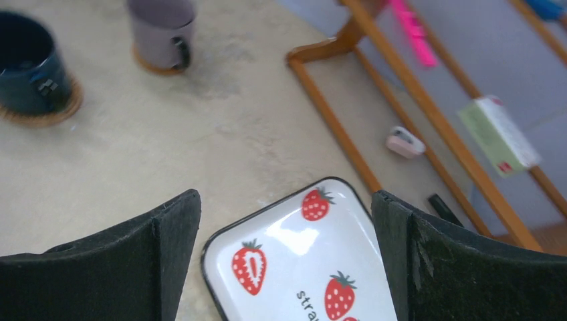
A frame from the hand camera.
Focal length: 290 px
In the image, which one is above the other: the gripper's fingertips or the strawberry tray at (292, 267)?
The gripper's fingertips
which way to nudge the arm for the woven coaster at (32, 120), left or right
Left
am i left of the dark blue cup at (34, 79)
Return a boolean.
False
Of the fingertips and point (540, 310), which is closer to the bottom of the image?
Point (540, 310)
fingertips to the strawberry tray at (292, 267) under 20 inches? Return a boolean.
True
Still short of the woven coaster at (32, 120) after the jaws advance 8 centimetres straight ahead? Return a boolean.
True
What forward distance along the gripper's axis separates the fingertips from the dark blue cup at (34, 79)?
18.4 centimetres
